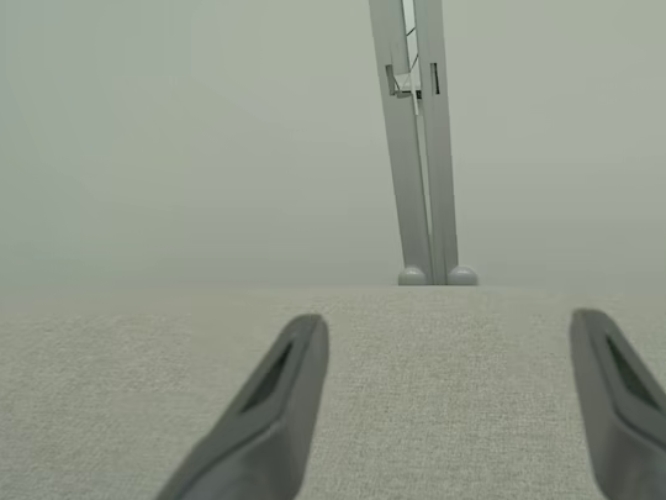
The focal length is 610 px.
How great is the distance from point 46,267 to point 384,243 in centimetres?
54.6

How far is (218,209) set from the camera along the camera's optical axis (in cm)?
86.8

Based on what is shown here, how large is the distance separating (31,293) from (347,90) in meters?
0.396

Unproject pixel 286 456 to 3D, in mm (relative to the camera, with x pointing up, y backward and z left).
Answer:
(-29, -87, 6)

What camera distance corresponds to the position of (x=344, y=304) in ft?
1.606

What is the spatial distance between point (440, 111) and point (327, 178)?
0.171 metres

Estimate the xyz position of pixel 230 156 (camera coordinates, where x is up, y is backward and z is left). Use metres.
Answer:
(0.120, -0.827, 0.128)

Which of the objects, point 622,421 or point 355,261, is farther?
point 355,261

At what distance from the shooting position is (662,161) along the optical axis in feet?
2.129

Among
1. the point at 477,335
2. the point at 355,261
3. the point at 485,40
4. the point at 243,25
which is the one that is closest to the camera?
the point at 477,335

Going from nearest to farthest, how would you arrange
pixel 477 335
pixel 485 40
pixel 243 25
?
pixel 477 335 → pixel 485 40 → pixel 243 25

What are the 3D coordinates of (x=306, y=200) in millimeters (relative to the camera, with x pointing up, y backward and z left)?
(63, -819, 31)

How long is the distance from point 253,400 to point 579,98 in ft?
2.156

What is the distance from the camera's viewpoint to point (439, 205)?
0.766 m

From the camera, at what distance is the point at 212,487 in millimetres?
76

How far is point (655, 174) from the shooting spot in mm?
657

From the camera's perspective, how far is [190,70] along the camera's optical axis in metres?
0.792

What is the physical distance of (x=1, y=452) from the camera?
389mm

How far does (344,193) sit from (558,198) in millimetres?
269

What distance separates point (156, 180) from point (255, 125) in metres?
0.177

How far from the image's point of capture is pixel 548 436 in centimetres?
31.0

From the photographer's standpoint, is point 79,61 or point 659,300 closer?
point 659,300

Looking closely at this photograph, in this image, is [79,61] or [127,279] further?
[127,279]
